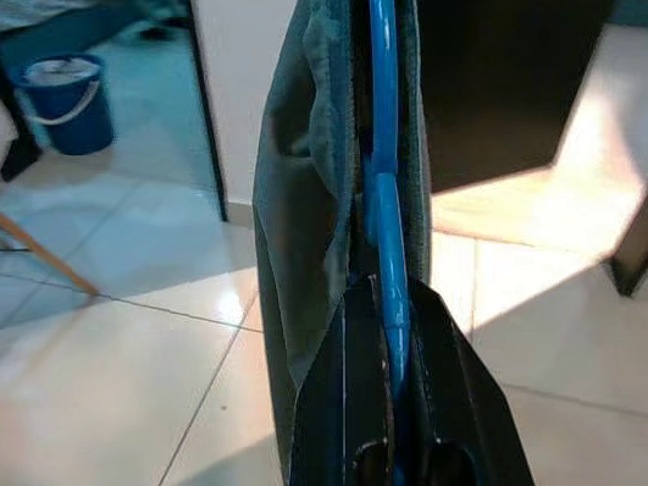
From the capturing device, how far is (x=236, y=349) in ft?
3.68

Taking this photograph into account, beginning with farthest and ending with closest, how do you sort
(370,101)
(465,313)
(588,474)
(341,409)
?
(465,313) → (588,474) → (370,101) → (341,409)

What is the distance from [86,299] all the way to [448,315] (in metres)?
1.31

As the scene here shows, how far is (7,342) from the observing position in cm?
115.9

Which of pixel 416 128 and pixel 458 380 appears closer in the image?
pixel 458 380

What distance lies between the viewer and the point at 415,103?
0.352 feet

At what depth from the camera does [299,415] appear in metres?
0.07

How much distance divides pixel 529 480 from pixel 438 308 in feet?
0.10

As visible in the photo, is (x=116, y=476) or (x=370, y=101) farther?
(x=116, y=476)

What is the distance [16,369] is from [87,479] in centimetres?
32.5

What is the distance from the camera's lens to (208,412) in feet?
3.39

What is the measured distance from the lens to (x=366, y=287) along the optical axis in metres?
0.09

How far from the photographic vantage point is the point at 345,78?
0.347ft

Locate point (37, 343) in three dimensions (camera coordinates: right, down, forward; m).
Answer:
(-0.649, 0.227, 1.152)

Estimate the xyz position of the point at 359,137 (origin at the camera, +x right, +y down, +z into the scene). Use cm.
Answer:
(0.8, -2.3, 10.6)

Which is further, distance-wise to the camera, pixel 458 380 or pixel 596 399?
pixel 596 399

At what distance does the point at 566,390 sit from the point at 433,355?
108.3 cm

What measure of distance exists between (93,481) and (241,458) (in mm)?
269

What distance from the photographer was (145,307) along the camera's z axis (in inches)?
47.67

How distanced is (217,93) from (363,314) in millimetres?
1147

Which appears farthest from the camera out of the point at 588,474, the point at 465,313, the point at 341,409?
the point at 465,313

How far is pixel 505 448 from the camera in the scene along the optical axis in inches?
2.55

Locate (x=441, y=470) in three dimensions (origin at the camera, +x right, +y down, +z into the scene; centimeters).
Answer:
(1.5, 3.0, 6.5)
